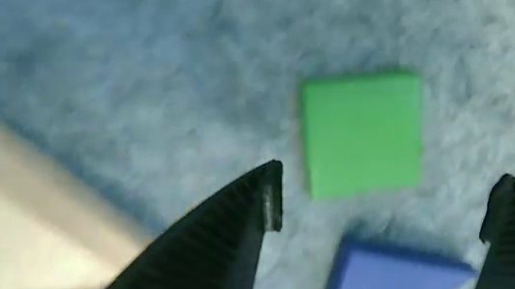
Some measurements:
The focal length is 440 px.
In top-left-origin pixel coordinates, is the y of the blue block at (381, 283) minus the y of the green square negative or positive?
A) positive B) negative
A)
To push the green square off the nearer of the photo's left and right edges, which side of it do I poke, left or right?
A) right B) left
B)
Does the right side of the frame lie nearer to the green square than the left side does?
A) yes B) no
A)
